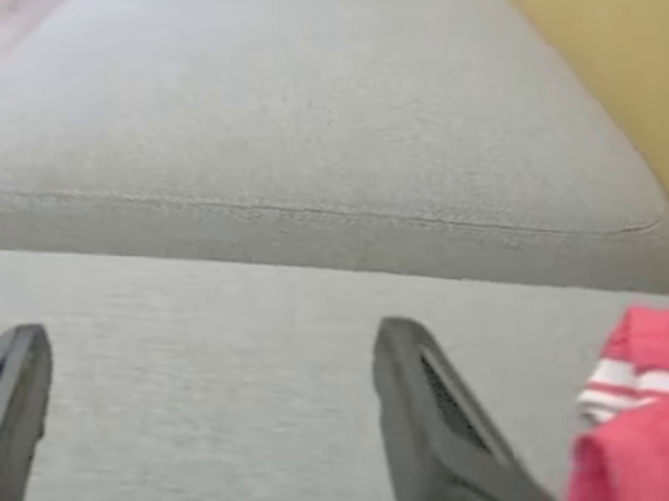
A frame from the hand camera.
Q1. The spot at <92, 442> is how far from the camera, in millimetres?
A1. Its depth is about 238 millimetres.

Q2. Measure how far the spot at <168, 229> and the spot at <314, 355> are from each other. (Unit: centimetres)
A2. ~22.4 centimetres

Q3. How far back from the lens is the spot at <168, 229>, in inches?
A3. 19.5 inches, roughly.

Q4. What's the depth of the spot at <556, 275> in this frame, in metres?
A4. About 0.515 metres.

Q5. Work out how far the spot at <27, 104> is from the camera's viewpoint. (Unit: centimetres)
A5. 56.0 centimetres, roughly.

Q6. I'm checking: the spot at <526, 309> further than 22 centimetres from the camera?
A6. Yep

